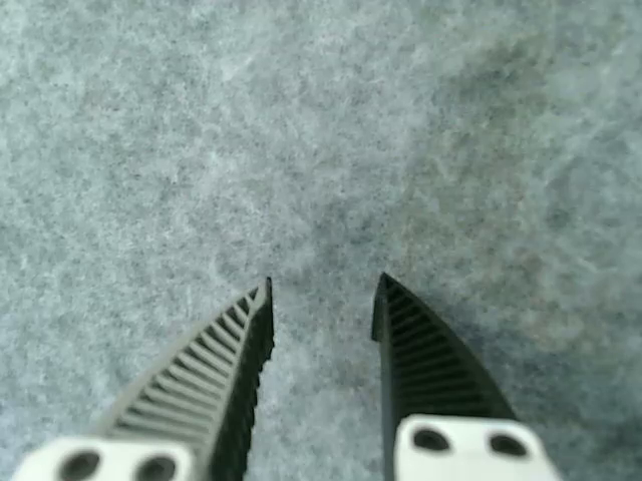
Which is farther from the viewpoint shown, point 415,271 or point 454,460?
point 415,271

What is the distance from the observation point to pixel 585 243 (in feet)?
0.412

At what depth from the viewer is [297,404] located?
13.9 cm

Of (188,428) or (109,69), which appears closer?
(188,428)

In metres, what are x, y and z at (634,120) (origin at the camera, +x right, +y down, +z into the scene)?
(0.085, -0.033, 0.122)

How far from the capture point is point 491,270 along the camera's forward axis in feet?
0.426

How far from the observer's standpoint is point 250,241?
13.9 cm

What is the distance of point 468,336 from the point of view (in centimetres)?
13.2

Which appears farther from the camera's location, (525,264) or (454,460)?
(525,264)

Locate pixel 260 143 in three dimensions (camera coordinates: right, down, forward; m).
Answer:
(-0.018, -0.030, 0.136)

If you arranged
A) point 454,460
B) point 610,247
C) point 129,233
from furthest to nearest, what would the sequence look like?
point 129,233, point 610,247, point 454,460

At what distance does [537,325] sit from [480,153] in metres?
0.051

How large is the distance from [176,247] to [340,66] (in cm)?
7.4

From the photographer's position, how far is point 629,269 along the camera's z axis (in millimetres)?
124

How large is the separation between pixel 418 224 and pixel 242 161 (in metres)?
0.056

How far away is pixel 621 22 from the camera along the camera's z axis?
12.1cm

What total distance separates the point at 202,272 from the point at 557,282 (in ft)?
0.343

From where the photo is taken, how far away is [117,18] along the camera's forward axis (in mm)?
140

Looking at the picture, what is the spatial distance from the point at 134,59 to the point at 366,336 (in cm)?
11.0

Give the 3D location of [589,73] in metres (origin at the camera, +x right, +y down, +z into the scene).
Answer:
(0.073, -0.046, 0.122)

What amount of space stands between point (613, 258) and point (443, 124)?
0.194 ft

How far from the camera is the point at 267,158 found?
136 millimetres

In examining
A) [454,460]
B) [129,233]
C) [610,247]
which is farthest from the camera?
[129,233]
